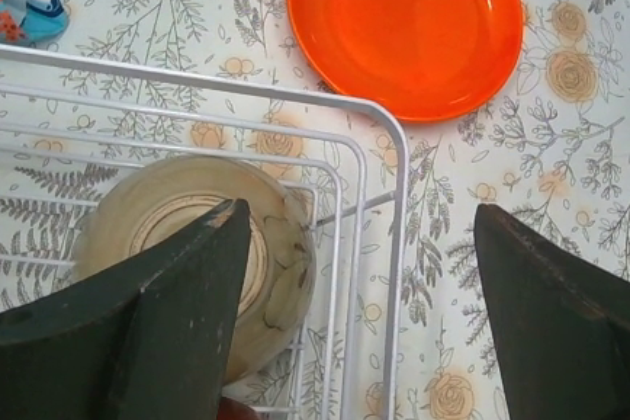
how far is the orange plate @ 404,6 in front of gripper along the direction its pointing
Report lengths in cm.
21.9 cm in the pointing direction.

From the tips of the fingers, how far forward along the approach axis is the beige bowl @ 176,191? Report lengths in cm.
5.2 cm more.

Is the orange plate @ 404,6 to the gripper's left or to its right?
Going by the photo, right.

